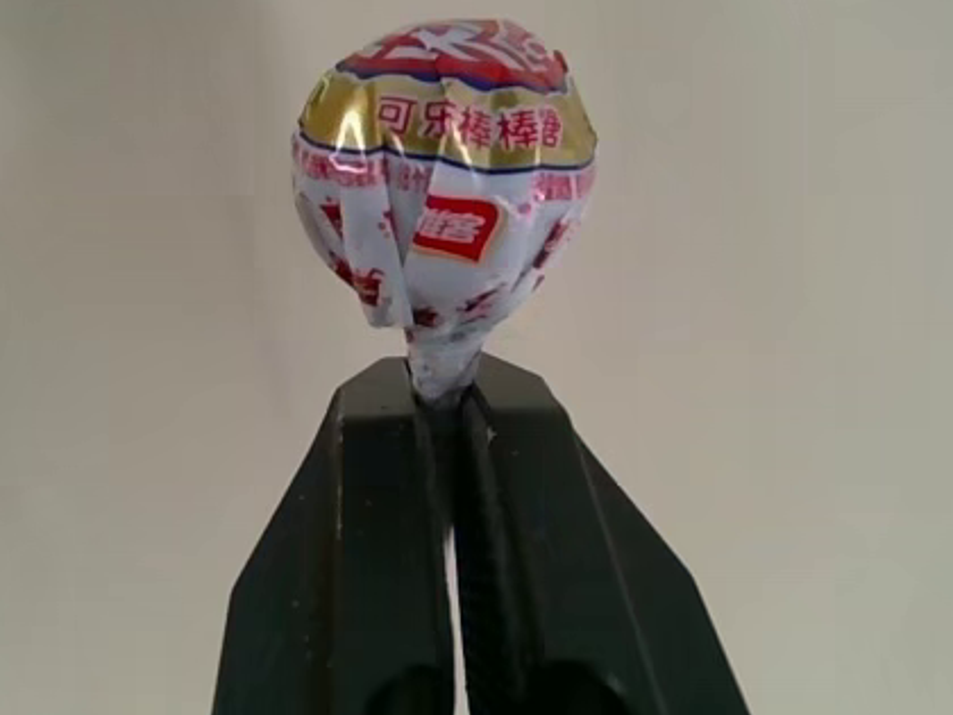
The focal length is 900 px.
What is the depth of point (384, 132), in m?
0.07
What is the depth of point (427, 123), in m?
0.07
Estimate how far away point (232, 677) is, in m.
0.06
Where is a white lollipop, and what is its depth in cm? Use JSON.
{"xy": [445, 160], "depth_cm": 7.4}
